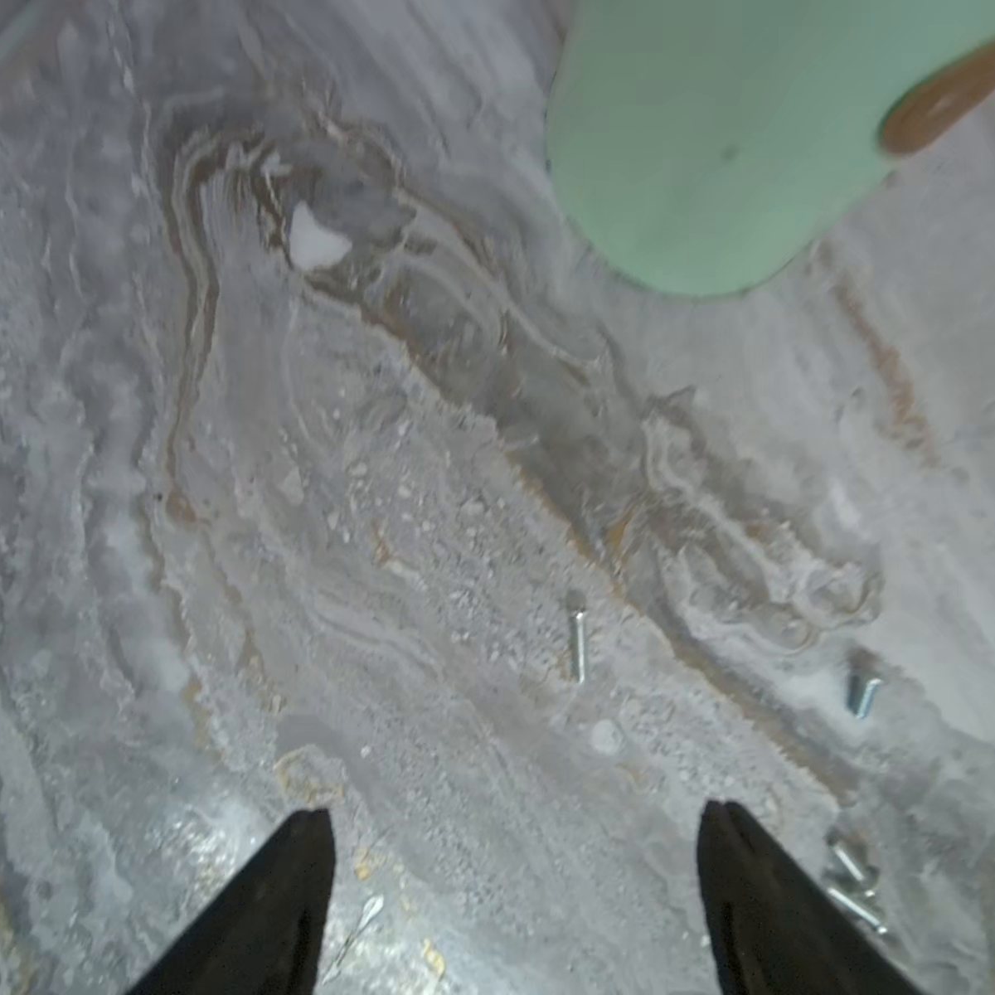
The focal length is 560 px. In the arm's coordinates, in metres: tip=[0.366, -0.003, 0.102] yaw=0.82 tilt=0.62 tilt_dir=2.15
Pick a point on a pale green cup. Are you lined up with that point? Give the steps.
Pale green cup: at (725, 147)
Where the gripper would land if it went straight down: (472, 713)
Error right in the picture ≈ 0.053 m
Error up in the picture ≈ 0.135 m
Picture right, in the arm's axes = (cos(yaw), sin(yaw)) = (cos(0.82), sin(0.82)) = (0.682, 0.731)
Picture up, in the arm's axes = (-sin(yaw), cos(yaw)) = (-0.731, 0.682)
Move = error right * picture right + error up * picture up = 0.053 * (0.682, 0.731) + 0.135 * (-0.731, 0.682) = (-0.063, 0.131) m
Goal = tip + move = (0.366, -0.003) + (-0.063, 0.131) = (0.303, 0.128) m
Length of the move = sqrt((-0.063)^2 + 0.131^2) = 0.145 m
Lined up (within 0.02 m)? 0.145 >= 0.02, so no
